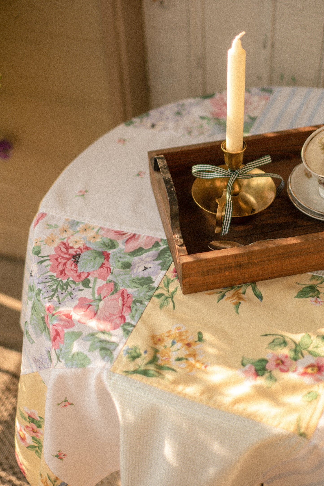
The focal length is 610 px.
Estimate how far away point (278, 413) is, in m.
0.655
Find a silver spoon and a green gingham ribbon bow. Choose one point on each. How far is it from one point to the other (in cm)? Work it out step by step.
Silver spoon: at (222, 245), depth ~ 79.0 cm
Green gingham ribbon bow: at (233, 176), depth ~ 80.1 cm
Offset across the image ~ 9.1 cm
Depth offset = 80.1 - 79.0 = 1.1 cm
Total distance = sqrt(offset across the image**2 + depth offset**2) = sqrt(9.1**2 + 1.1**2) = 9.2 cm
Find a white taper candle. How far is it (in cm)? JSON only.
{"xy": [235, 95], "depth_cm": 74.2}
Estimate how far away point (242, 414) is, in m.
0.660
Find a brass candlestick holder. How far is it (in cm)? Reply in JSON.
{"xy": [240, 191], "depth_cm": 83.8}
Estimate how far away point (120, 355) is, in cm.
71.6
